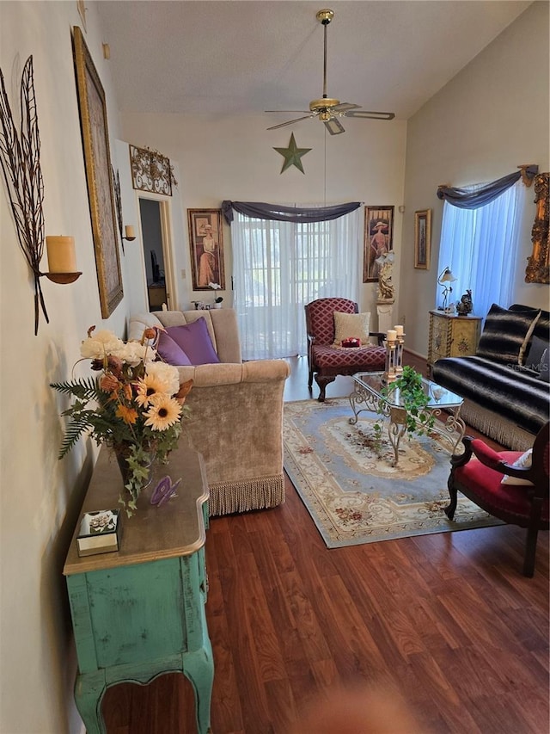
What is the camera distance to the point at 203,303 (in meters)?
6.52

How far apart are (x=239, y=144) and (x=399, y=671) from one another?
6174 mm

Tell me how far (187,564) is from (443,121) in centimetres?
620

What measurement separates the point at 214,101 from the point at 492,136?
10.7 feet

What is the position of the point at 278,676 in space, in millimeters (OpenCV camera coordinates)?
(12, 1216, 1821)

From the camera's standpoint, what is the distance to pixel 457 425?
3494 mm

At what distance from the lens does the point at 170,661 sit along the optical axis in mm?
1417

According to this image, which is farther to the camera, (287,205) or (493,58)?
(287,205)

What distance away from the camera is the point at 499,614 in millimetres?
2078

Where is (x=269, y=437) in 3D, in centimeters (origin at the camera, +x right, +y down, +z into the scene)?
(-3, 42, 278)

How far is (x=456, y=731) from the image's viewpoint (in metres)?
1.60

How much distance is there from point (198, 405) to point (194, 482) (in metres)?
0.93

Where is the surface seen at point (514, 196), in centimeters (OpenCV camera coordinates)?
(243, -173, 471)

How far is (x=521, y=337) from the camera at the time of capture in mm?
4281

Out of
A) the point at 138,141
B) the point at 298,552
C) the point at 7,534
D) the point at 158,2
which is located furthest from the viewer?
the point at 138,141

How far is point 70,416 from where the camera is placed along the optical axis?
1.55 metres

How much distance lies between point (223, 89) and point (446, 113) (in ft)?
8.96

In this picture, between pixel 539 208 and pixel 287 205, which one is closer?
pixel 539 208

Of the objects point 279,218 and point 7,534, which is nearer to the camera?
point 7,534

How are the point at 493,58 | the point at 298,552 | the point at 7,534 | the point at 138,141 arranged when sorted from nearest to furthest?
the point at 7,534
the point at 298,552
the point at 493,58
the point at 138,141

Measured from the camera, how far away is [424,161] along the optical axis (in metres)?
6.28

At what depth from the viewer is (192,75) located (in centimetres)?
511

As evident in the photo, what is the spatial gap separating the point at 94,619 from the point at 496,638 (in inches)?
64.5
